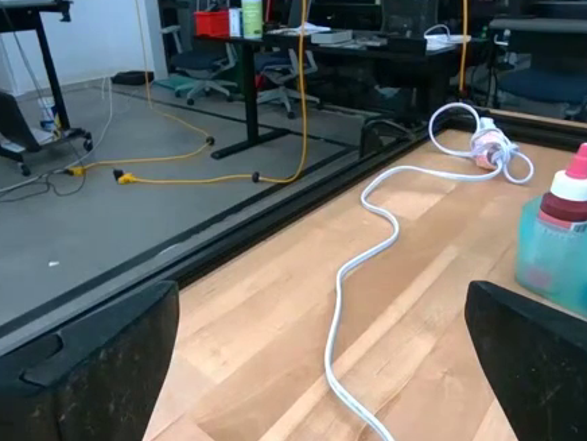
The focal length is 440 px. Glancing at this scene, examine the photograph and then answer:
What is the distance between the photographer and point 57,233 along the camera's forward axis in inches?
78.88

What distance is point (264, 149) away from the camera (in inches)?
120.38

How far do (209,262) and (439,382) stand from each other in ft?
0.72

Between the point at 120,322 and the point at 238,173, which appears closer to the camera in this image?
the point at 120,322

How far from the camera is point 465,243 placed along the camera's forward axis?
0.44m

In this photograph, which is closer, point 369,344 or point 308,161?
point 369,344

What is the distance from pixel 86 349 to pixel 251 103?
3.08 m

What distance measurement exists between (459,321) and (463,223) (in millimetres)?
165

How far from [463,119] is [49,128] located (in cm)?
285.9

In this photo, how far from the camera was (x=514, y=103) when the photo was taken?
2.79 meters

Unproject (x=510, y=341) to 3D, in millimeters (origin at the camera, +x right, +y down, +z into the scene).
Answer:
(44, 25, 88)

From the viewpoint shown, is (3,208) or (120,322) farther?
(3,208)

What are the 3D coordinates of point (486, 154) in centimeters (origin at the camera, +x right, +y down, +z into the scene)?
(25.9, -8.8, 58.9)

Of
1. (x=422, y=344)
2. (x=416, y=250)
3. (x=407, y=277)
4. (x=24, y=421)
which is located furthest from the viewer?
(x=416, y=250)

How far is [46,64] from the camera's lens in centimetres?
274.1

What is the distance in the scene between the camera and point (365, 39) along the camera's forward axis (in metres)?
2.31

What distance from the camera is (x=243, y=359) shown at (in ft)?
1.01

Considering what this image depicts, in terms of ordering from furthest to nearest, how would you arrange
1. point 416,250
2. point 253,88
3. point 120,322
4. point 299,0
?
point 253,88
point 299,0
point 416,250
point 120,322

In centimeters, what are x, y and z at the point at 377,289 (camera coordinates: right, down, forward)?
(7.2, 5.9, 37.6)

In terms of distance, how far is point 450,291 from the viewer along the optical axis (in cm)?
37.1

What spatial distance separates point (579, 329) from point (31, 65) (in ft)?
14.44

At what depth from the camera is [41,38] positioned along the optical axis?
8.744 feet

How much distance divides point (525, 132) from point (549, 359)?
29.93 inches
